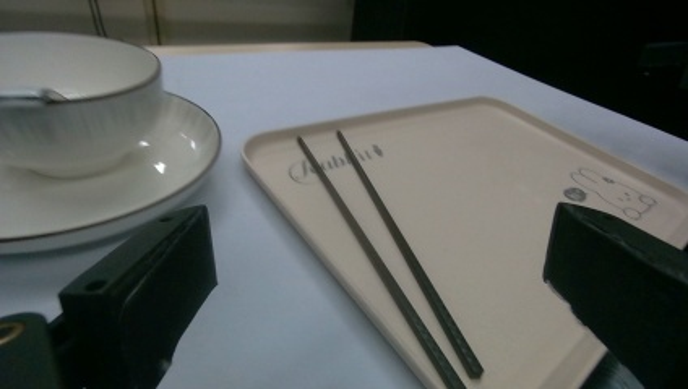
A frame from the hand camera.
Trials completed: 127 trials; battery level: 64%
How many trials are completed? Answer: 127 trials are completed.
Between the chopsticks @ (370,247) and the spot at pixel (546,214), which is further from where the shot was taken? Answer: the spot at pixel (546,214)
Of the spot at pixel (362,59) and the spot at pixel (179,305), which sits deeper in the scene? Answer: the spot at pixel (362,59)
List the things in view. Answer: There are two chopsticks, a beige tray with a rabbit drawing, a white bowl, a saucer, a utensil in the bowl, a white table and two dark gripper jaws.
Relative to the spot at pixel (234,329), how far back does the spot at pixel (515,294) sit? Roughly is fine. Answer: roughly 5 cm
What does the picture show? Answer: A gripper's dark jaws are over a white table with a pair of dark chopsticks on a beige tray, next to a white bowl on a saucer.
